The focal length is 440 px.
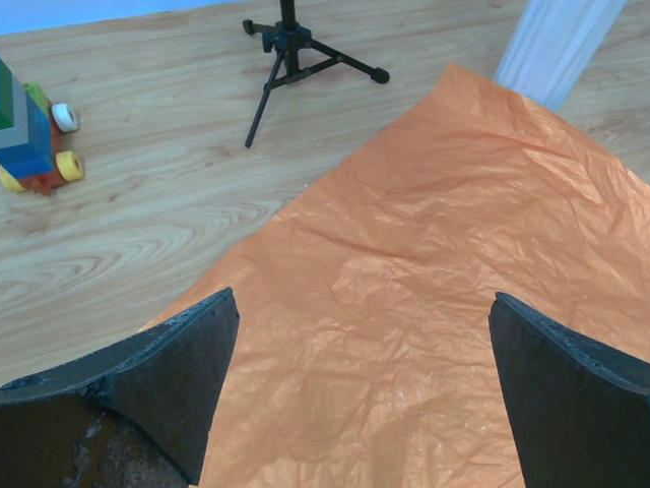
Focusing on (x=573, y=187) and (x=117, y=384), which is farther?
(x=573, y=187)

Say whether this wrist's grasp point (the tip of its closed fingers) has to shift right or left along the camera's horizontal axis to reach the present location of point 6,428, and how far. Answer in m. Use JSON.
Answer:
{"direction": "left", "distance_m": 0.052}

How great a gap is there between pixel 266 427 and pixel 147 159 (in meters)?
0.293

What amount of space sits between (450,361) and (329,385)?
0.345ft

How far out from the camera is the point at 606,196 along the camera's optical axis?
1.375 feet

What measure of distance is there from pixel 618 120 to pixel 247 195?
45.2 centimetres

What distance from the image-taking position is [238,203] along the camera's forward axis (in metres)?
0.444

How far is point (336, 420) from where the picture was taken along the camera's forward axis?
348 millimetres

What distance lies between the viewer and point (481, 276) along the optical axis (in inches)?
15.73

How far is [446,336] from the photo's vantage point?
377mm

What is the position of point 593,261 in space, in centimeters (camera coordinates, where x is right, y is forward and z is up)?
(26.6, 40.9, -1.8)

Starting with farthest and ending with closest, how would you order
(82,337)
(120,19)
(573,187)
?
1. (120,19)
2. (573,187)
3. (82,337)

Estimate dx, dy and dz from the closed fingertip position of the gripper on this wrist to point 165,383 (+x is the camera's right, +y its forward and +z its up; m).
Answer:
(-0.048, -0.051, -0.011)

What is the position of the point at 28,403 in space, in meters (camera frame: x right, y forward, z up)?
(-0.038, 0.060, -0.021)

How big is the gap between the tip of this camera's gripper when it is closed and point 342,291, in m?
0.252

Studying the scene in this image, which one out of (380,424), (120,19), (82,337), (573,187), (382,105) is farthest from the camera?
(120,19)

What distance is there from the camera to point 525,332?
111 millimetres

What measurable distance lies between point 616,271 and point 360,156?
28.6cm

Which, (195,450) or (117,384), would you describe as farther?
(195,450)

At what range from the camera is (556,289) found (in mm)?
396

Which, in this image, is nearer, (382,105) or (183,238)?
(183,238)

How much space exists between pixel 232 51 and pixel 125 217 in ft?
0.807

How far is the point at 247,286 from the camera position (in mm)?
400

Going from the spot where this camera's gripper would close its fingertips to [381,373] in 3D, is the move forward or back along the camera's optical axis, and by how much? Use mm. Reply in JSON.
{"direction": "forward", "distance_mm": 216}

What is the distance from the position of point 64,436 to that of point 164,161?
1.427 ft

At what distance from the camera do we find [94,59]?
20.96 inches

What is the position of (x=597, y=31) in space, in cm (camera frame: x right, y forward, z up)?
(24.5, 37.0, 19.1)
